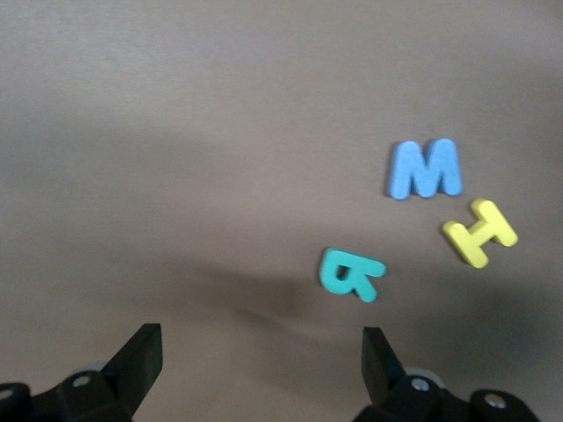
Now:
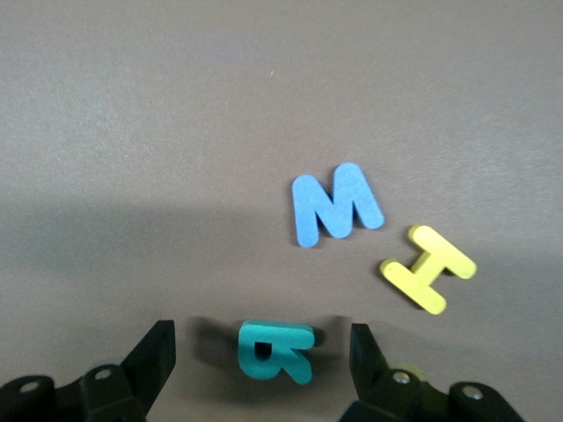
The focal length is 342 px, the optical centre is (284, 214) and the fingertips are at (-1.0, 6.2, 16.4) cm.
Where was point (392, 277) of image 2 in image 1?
[455, 234]
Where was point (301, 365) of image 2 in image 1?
[369, 288]
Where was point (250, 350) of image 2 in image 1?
[332, 269]
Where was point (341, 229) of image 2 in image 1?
[427, 190]
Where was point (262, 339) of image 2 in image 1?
[343, 263]
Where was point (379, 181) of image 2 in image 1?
[464, 158]
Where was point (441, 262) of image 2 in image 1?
[493, 230]
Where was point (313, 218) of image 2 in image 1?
[408, 177]
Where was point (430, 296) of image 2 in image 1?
[477, 254]
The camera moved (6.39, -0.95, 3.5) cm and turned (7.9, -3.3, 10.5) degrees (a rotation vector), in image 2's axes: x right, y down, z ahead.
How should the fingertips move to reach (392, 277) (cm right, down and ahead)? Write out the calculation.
Match in image 1: (455, 234)
Lens distortion: small
Corrected for the turn = (455, 234) rotated by (-7.9, 3.3, -10.5) degrees = (488, 248)
Parallax in x = 488 - 392 = 96 px
Pixels from centre = 488 - 284 = 204 px
Depth = (focal length * move right - pixels from centre * move ahead) / parallax = (342 * 6.39 - 204 * 3.5) / 96 = (2185.38 - 714) / 96 = 1471.38 / 96 = 15.3 cm
Right of the camera = (x - centre x) * depth / focal length = (392 - 284) * 15.3 / 342 = 4.8 cm
Down from the camera = (y - centre y) * depth / focal length = (277 - 214) * 15.3 / 342 = 2.8 cm
From the fingertips = (right, down, depth) - fingertips = (4.8, 2.8, 15.3) - (-1.0, 6.2, 16.4) = (5.8, -3.4, -1.1) cm
Would the fingertips close on that exact spot? no
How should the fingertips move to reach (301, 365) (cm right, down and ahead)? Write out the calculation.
Match in image 1: (369, 288)
Lens distortion: small
Corrected for the turn = (369, 288) rotated by (-7.9, 3.3, -10.5) degrees = (411, 321)
Parallax in x = 411 - 301 = 110 px
Pixels from centre = 411 - 284 = 127 px
Depth = (focal length * move right - pixels from centre * move ahead) / parallax = (342 * 6.39 - 127 * 3.5) / 110 = (2185.38 - 444.5) / 110 = 1740.88 / 110 = 15.8 cm
Right of the camera = (x - centre x) * depth / focal length = (301 - 284) * 15.8 / 342 = 0.8 cm
Down from the camera = (y - centre y) * depth / focal length = (365 - 214) * 15.8 / 342 = 7.0 cm
From the fingertips = (right, down, depth) - fingertips = (0.8, 7.0, 15.8) - (-1.0, 6.2, 16.4) = (1.8, 0.8, -0.6) cm
Would the fingertips close on that exact spot? yes
